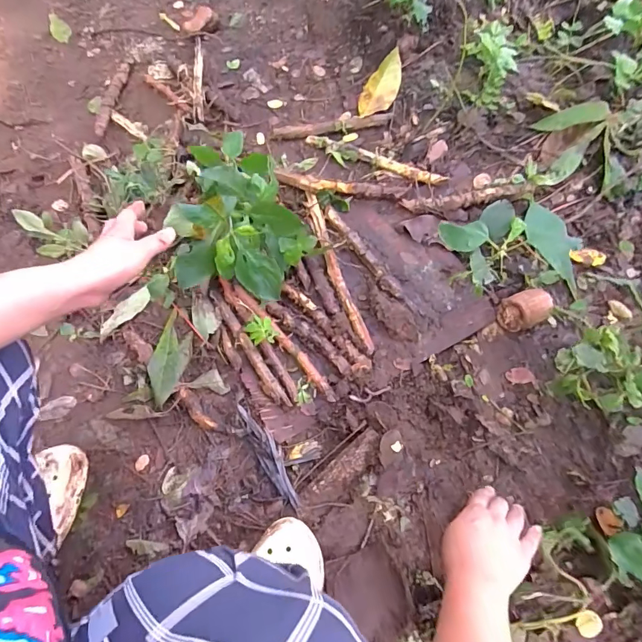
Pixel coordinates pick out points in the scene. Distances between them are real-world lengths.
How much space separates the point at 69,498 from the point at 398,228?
66.6 cm

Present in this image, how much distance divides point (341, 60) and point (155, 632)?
0.982 metres

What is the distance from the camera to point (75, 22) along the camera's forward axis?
42.21 inches

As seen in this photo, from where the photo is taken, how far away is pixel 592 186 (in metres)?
0.687

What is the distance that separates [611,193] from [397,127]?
0.383 m

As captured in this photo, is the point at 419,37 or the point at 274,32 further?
the point at 274,32

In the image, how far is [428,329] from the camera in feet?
2.189

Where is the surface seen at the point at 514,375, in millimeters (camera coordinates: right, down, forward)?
(306, 85, 641)

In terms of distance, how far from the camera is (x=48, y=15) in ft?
3.515

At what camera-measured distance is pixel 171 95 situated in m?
0.893

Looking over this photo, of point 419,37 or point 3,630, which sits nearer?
point 3,630

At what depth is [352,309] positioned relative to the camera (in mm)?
678

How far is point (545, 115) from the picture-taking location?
2.319 ft

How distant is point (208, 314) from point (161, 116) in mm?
515

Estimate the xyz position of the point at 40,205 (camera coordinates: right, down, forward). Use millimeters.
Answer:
(-584, -240, 846)

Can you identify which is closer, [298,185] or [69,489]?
[69,489]

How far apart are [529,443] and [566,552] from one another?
138mm

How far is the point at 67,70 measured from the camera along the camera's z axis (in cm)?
101.4

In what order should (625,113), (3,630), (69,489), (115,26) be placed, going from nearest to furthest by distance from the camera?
(3,630) → (69,489) → (625,113) → (115,26)

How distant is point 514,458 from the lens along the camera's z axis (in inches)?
22.96

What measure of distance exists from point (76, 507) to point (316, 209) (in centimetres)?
61.3

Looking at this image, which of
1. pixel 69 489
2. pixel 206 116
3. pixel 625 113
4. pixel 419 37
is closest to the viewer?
pixel 69 489

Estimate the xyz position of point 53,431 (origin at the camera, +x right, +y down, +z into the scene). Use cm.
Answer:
(-43.9, 18.0, 66.7)
